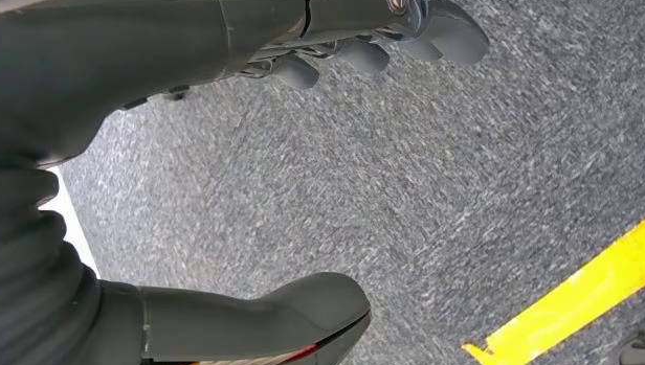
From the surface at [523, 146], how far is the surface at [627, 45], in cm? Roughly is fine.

approx. 19 centimetres

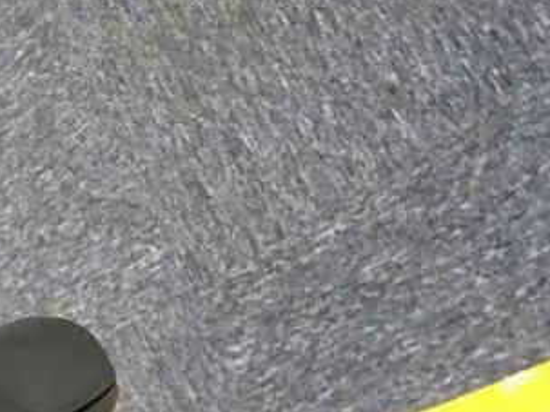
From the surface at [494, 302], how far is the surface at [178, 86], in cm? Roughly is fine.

approx. 35 centimetres

